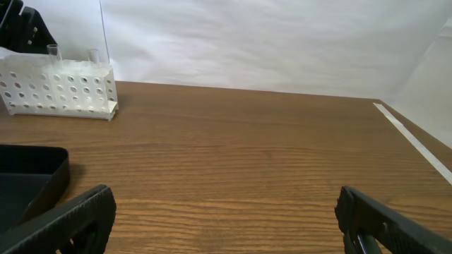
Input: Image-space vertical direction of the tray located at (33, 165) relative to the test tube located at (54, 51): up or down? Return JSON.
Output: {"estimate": "down"}
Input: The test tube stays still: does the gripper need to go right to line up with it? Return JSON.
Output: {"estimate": false}
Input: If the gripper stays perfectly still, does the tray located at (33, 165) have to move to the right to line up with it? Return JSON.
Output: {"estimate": true}
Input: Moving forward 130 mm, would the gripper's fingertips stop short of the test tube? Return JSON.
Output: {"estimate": true}
